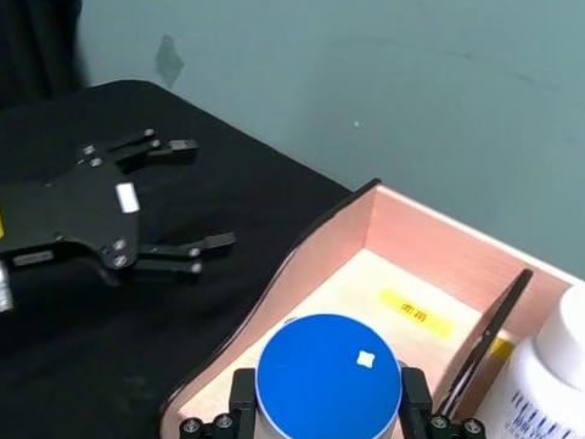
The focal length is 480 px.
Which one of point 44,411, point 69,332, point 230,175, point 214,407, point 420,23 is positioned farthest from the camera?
point 230,175

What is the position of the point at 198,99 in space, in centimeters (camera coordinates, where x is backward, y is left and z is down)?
(-69.8, 13.4, -17.3)

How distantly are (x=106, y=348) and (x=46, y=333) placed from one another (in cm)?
5.1

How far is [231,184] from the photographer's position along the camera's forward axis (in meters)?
0.55

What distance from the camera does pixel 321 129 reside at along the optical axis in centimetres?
55.8

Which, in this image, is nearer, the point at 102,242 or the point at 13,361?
the point at 102,242

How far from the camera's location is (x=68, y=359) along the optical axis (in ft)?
1.16

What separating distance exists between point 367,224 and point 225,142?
1.123 feet

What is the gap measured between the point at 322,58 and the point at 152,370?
0.35 metres

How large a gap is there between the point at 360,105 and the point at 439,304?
267 mm

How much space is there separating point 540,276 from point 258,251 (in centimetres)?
26.6

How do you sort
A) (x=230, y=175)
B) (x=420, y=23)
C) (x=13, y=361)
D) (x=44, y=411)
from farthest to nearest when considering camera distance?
(x=230, y=175), (x=420, y=23), (x=13, y=361), (x=44, y=411)

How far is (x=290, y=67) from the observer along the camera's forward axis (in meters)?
0.55

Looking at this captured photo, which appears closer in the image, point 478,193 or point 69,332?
point 69,332

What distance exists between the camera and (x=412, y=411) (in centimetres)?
14.8

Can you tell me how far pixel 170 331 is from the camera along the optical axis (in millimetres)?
380

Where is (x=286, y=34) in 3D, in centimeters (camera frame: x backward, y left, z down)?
(-53.4, 0.6, -20.4)

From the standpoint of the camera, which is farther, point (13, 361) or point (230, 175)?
point (230, 175)

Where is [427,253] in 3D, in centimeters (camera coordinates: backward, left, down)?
(-31.1, -8.8, 2.2)

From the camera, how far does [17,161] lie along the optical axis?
56.7cm

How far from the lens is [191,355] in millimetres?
364

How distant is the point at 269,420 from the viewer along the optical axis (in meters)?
0.15

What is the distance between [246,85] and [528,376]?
517 millimetres
